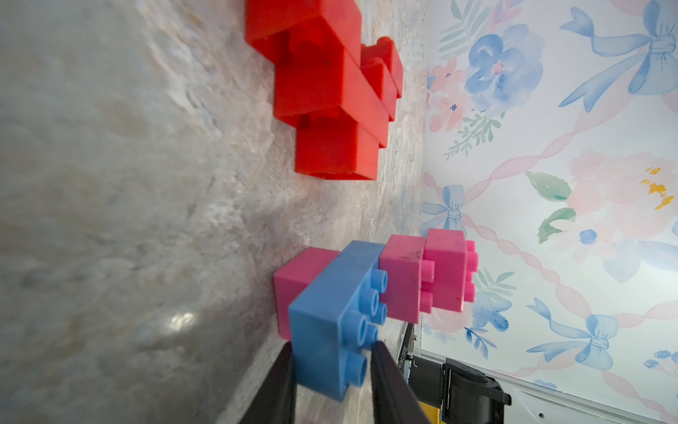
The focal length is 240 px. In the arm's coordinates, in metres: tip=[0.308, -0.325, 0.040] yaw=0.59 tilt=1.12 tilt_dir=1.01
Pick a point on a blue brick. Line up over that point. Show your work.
Blue brick: at (329, 331)
Going straight down, the gripper lands at: (286, 333)
Error right in the picture: about -0.019 m (measured in the arm's xy plane; from this camera angle, the point appears right of the landing spot)
Error up in the picture: about 0.020 m
Picture right, in the arm's axes = (cos(yaw), sin(yaw)) = (cos(0.59), sin(0.59)) = (0.831, 0.556)
Picture up, in the arm's axes = (-sin(yaw), cos(yaw)) = (-0.556, 0.831)
Move = error right * picture right + error up * picture up = -0.019 * (0.831, 0.556) + 0.020 * (-0.556, 0.831) = (-0.027, 0.006) m
Goal = tip + move = (0.308, -0.325) + (-0.027, 0.006) = (0.281, -0.319) m
Distance to move = sqrt((-0.027)^2 + 0.006^2) = 0.028 m
Lined up already (within 0.02 m)? 0.028 >= 0.02, so no
